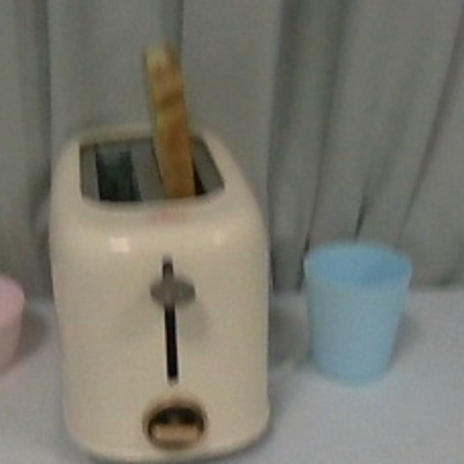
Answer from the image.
Question: If the cream toaster were packed so it is in the same image column as the blue cup, would that mean pushing it right?
Answer: yes

Question: Would it be false to say the cream toaster is to the right of the blue cup from the camera's view?
Answer: yes

Question: Held at the same distance in front of a wrist camera, which would block less of the view, the cream toaster or the blue cup?
Answer: the blue cup

